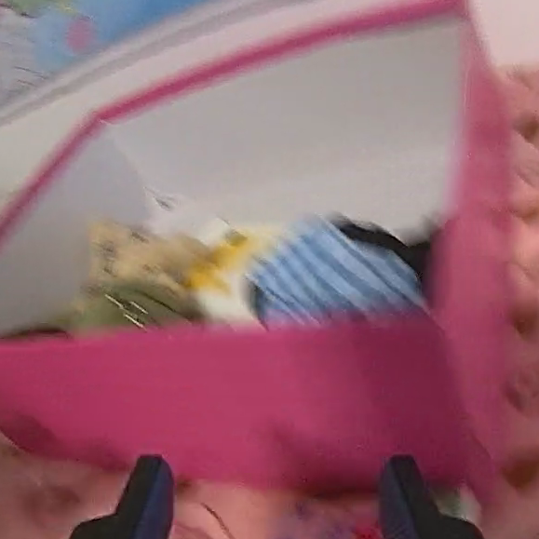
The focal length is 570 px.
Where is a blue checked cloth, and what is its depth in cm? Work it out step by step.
Pixel: (319, 275)
Opposite edges: (248, 278), (400, 259)
Size in pixels = sqrt((400 - 248)^2 + (278 - 259)^2) = 153 px
Actual size ≈ 5.5 cm
Distance from the camera = focal length * actual size / size in pixels = 570 * 5.5 / 153 = 20.5 cm
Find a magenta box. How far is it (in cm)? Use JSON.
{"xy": [370, 118], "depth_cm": 34.7}
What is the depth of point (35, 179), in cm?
36.3
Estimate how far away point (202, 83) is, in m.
0.363
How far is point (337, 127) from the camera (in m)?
0.359
